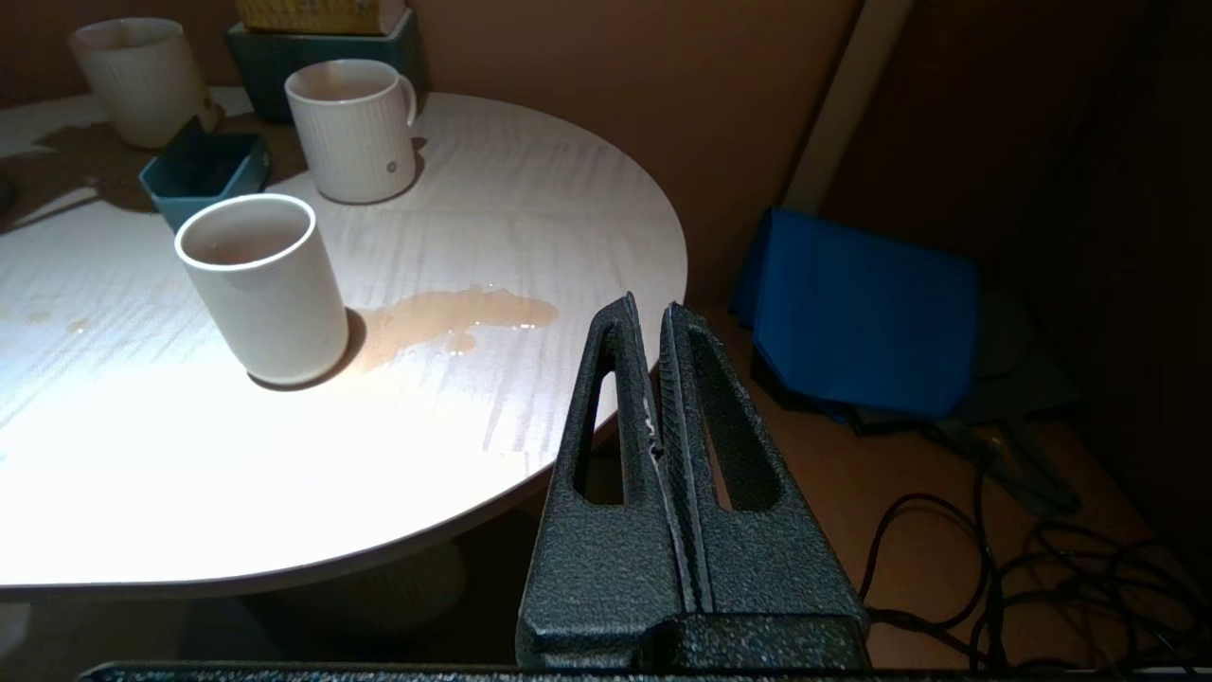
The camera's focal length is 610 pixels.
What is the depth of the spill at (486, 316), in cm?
42.9
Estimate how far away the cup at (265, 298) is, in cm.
36.6
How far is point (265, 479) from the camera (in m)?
0.335
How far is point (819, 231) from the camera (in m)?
0.781
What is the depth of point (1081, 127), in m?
0.699
